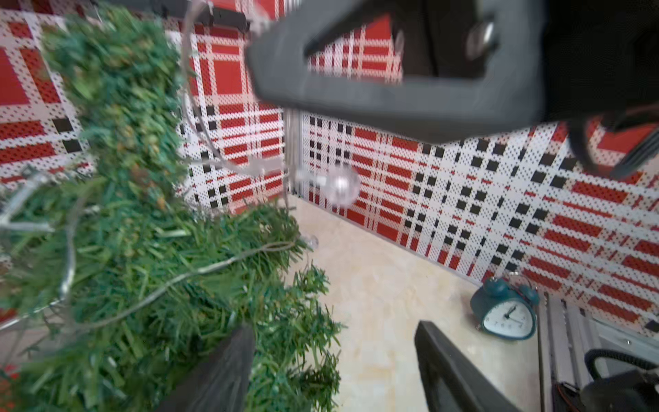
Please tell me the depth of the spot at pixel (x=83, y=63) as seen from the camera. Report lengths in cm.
about 8.7 centimetres

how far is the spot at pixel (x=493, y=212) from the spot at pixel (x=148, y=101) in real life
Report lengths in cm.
about 61.2 centimetres

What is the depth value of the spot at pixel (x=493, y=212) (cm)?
about 52.1 centimetres

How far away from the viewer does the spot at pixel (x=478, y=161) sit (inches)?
about 19.8 inches

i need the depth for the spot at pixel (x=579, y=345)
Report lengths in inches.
about 16.2 inches

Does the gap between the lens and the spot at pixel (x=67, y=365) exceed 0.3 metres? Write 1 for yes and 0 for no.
0

